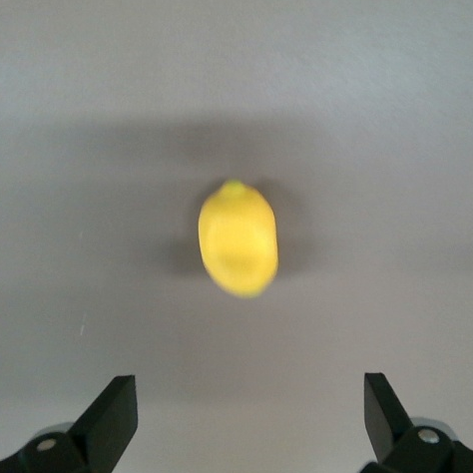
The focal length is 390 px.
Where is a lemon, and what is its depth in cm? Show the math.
Position in the image: (236, 221)
Opposite edges: (233, 179), (241, 297)
Apparent size = √((241 − 233)² + (297 − 179)²) = 118 px
Physical size ≈ 9.3 cm
Distance from the camera = focal length × physical size / apparent size = 390 × 9.3 / 118 = 30.7 cm
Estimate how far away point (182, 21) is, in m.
0.281
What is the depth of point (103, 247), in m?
0.340
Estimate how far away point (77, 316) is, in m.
0.364
